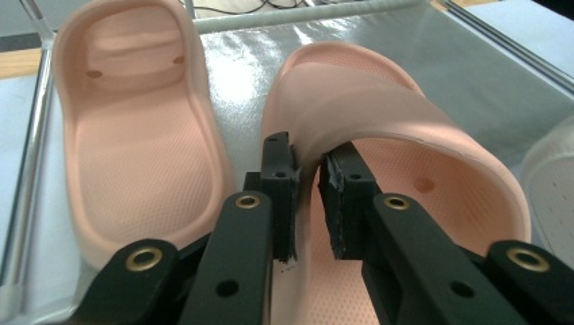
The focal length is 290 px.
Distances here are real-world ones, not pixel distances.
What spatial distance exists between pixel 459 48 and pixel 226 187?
318 mm

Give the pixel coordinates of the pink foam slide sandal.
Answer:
(379, 114)

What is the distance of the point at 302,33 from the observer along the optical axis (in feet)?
1.055

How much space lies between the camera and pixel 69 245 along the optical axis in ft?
0.528

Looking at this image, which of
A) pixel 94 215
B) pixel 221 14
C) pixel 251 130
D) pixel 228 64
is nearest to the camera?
pixel 94 215

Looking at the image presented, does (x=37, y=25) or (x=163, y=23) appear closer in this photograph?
(x=163, y=23)

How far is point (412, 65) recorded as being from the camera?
0.298m

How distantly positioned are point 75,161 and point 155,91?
2.87 inches

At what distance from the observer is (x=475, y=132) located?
0.794ft

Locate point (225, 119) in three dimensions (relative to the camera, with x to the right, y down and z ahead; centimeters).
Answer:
(-4.7, -3.3, 23.0)

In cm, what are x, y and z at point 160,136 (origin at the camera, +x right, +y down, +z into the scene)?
(-7.5, -1.6, 17.5)

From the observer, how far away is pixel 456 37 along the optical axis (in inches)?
13.57

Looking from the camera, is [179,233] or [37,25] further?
[37,25]

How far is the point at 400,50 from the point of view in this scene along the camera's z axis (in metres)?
0.315

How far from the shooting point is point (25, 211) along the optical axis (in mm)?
169

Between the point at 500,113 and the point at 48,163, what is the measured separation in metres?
0.359

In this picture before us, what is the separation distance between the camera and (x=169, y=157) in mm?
165

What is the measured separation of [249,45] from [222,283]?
0.286m
